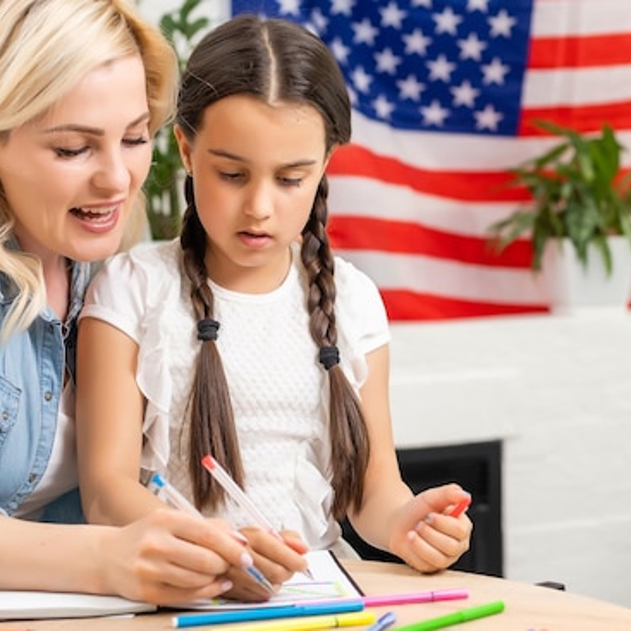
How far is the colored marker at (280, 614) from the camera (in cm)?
104.6
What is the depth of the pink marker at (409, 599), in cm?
111.4
